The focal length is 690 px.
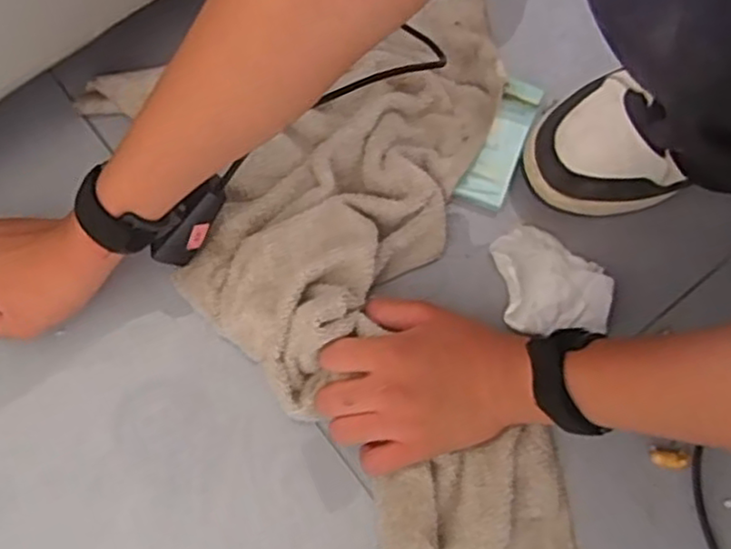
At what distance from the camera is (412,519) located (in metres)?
0.456

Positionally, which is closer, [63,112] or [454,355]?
[454,355]

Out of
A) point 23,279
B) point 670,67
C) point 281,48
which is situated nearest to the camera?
point 670,67

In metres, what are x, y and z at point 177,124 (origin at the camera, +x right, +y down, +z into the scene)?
(-0.103, -0.082, 0.374)

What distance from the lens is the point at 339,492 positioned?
48.2 cm

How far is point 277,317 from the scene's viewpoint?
46.3 centimetres

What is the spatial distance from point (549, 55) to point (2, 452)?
1.752 ft

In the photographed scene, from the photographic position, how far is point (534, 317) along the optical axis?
1.644ft

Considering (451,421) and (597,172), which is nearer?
(451,421)

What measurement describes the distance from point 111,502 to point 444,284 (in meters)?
0.286

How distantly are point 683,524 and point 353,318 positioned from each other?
27.3cm

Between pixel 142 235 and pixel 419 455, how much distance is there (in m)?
0.231

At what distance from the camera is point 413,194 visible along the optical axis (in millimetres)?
518

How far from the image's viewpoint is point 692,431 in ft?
1.163

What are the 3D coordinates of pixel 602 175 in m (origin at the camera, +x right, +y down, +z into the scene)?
(0.171, -0.071, 0.505)

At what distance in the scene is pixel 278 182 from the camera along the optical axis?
0.529 m

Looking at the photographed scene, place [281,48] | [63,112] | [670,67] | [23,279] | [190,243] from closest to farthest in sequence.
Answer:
[670,67], [281,48], [23,279], [190,243], [63,112]

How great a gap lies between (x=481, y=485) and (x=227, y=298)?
0.710 ft

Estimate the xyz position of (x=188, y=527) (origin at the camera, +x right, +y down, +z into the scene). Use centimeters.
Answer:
(-12.2, 17.4, 47.0)

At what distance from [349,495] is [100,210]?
255 millimetres

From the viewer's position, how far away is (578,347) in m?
0.416

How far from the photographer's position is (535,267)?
1.712ft

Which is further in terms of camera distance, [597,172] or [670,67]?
[597,172]
